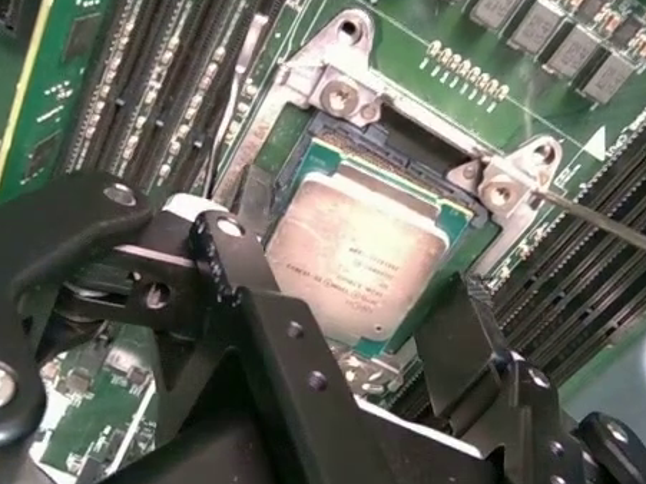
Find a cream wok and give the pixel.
cream wok not found
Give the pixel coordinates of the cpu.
(x=363, y=244)
